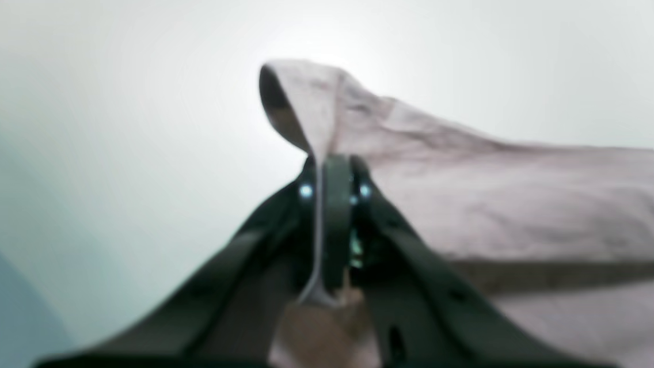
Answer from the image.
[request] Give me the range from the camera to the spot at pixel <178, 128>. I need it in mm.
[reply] 212 millimeters
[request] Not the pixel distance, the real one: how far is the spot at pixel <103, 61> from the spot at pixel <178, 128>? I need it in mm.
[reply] 78 millimeters
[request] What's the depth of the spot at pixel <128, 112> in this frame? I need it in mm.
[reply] 216 millimeters
